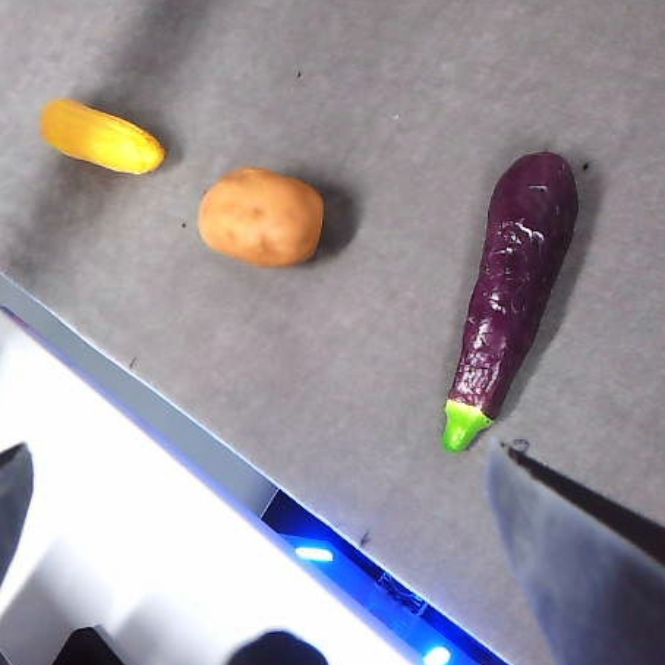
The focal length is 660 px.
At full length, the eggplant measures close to 15.1 centimetres.
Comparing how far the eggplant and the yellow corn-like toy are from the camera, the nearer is the eggplant.
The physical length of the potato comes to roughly 8.4 centimetres.
